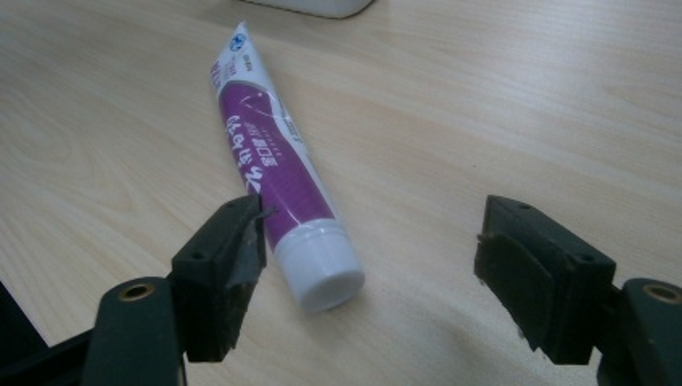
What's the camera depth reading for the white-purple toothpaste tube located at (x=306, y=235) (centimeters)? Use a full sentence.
In camera coordinates, the white-purple toothpaste tube located at (x=306, y=235) has a depth of 12.5 centimeters.
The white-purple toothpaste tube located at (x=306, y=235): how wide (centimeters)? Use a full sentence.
The white-purple toothpaste tube located at (x=306, y=235) measures 2.9 centimeters across.
